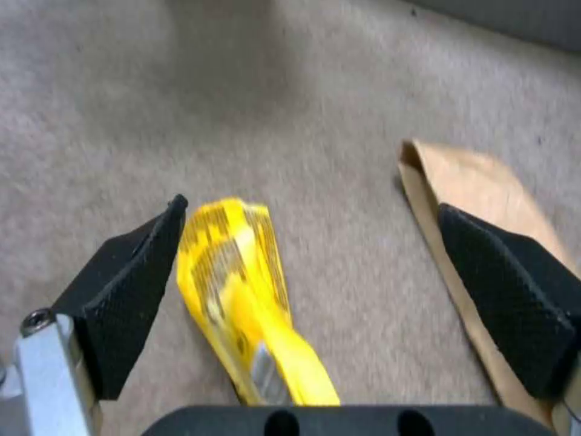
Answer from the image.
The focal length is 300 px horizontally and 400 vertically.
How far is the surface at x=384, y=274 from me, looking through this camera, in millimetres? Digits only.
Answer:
229
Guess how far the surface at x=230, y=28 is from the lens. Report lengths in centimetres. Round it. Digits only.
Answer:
35
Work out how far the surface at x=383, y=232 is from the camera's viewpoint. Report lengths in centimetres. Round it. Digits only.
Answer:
25
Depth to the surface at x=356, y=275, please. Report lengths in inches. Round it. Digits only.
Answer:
9
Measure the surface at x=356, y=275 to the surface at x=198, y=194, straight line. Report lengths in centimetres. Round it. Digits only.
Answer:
13
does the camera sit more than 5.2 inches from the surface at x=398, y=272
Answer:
yes
